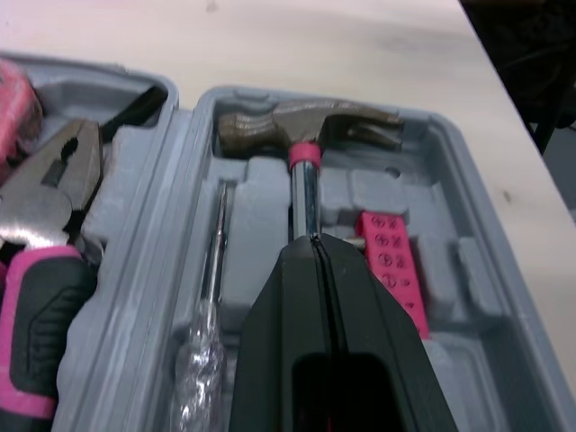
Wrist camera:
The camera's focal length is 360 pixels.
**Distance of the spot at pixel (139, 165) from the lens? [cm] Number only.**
12.4

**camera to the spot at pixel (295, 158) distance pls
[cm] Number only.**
13.6

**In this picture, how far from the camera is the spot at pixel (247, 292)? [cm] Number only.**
10.1

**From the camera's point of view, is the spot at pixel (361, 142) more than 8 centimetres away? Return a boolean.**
true

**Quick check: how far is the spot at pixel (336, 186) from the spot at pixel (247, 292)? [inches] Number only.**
2.1

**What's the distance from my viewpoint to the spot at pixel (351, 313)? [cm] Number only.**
6.4

